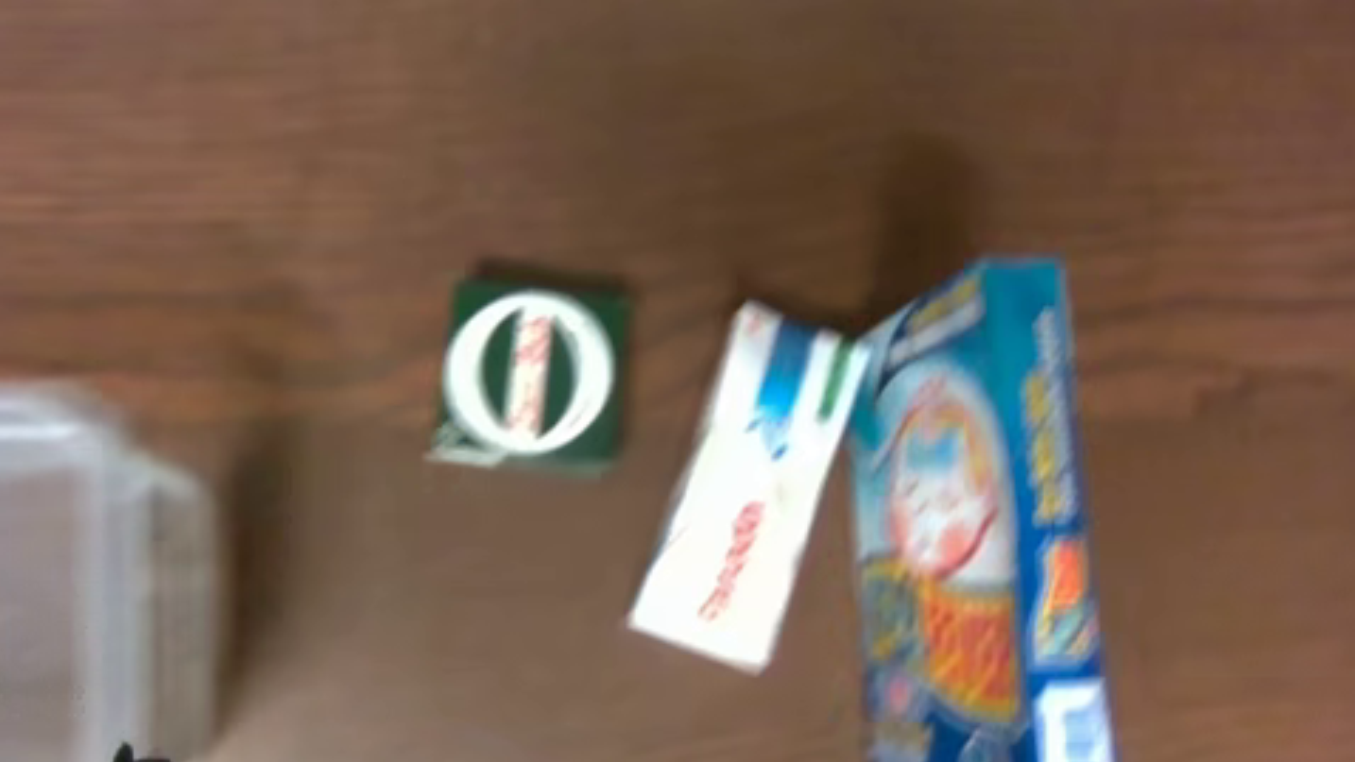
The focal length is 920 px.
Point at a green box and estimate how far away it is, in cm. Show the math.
Location: (537, 347)
Edge pixels: (442, 367), (623, 389)
Size in the image = sqrt((623 - 442)^2 + (389 - 367)^2) = 182 px
True size ≈ 6.3 cm
Depth = focal length * true size / size in the image = 920 * 6.3 / 182 = 31.8 cm
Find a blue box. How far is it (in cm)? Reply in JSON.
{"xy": [990, 749], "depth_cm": 26.5}
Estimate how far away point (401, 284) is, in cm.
34.8
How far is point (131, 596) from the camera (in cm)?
32.8
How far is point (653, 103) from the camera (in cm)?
36.3
